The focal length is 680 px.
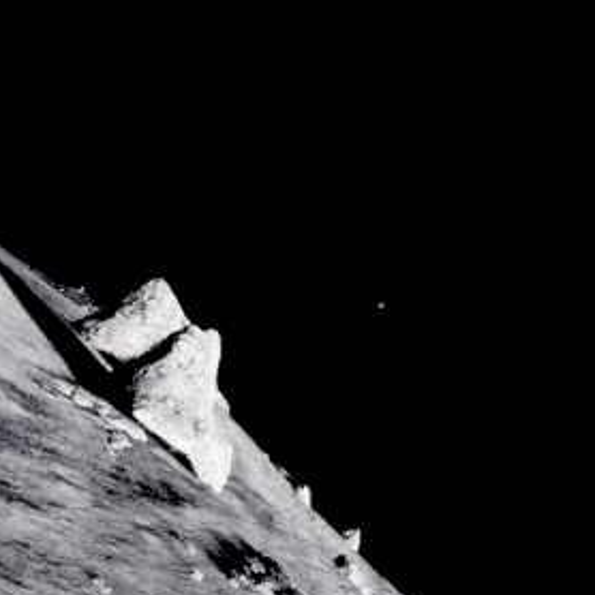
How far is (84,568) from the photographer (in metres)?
14.9

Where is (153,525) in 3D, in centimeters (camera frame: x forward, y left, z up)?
(2054, 465, -729)

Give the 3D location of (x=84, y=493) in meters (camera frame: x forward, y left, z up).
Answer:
(18.98, 6.36, -5.84)

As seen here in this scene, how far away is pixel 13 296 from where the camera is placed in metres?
34.6

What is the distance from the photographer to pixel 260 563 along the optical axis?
76.5 feet

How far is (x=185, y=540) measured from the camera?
21009 mm

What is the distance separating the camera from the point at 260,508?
123ft

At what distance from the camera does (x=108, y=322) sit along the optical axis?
4155 cm

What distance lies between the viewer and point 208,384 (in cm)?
3352

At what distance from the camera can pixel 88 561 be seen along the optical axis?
15375 mm

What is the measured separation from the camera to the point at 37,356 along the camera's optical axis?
2755cm

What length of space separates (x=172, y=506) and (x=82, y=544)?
25.4ft

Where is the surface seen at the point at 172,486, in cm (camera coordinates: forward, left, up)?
(2555, 499, -747)
